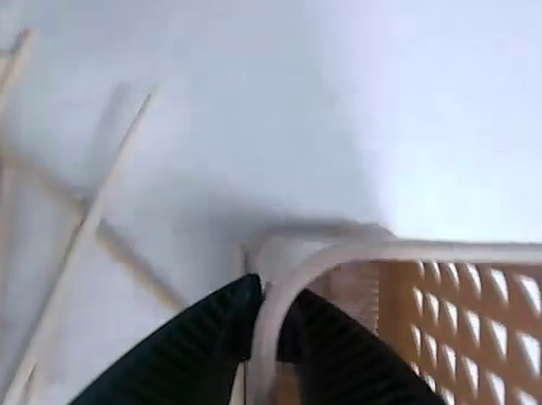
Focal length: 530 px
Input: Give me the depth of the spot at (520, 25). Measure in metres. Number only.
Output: 0.279
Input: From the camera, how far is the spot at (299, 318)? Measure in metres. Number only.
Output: 0.119
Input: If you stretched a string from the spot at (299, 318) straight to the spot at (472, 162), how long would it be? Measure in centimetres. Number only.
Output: 18.4
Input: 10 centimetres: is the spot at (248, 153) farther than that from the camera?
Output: Yes.
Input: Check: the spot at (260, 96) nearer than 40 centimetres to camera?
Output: Yes.
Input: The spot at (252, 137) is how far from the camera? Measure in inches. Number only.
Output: 9.5
